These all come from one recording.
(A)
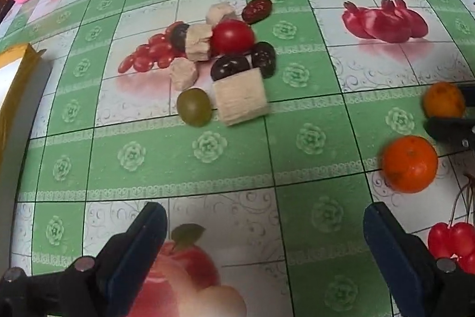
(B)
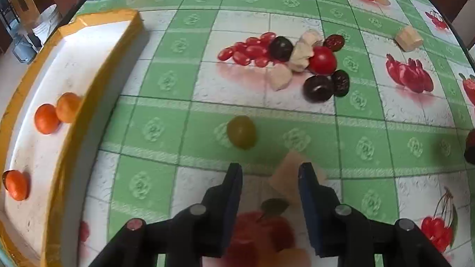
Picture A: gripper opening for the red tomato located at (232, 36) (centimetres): 3.2
